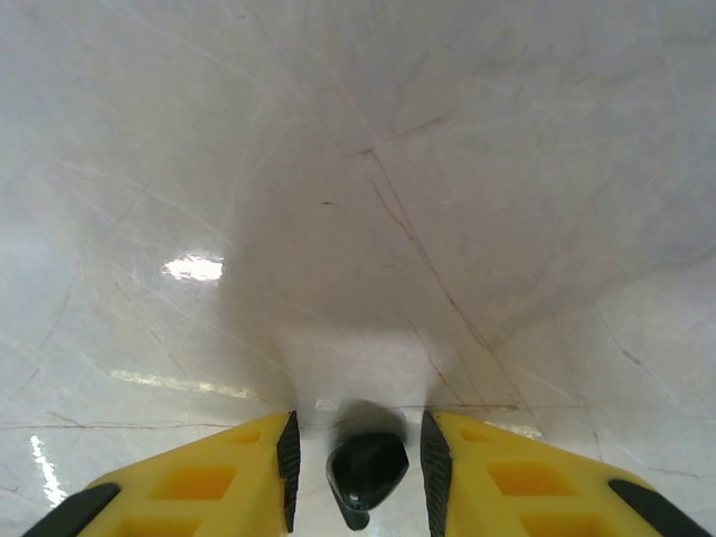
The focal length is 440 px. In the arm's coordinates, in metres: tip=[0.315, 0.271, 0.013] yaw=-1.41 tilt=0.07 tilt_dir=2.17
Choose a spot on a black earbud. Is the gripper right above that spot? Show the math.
Black earbud: at (367, 470)
Spot straight below the gripper: (359, 435)
Error right in the image ~ 0.002 m
Error up in the image ~ -0.001 m
Image right, in the arm's axes = (cos(yaw), sin(yaw)) = (cos(-1.41), sin(-1.41)) = (0.160, -0.987)
Image up, in the arm's axes = (-sin(yaw), cos(yaw)) = (0.987, 0.160)
Move = error right * image right + error up * image up = 0.002 * (0.160, -0.987) + (-0.001) * (0.987, 0.160) = (-0.001, -0.002) m
Target = tip + move = (0.315, 0.271) + (-0.001, -0.002) = (0.314, 0.269) m
Length of the move = sqrt((-0.001)**2 + (-0.002)**2) = 0.002 m
Lined up (within 0.02 m)? 0.002 < 0.02, so yes
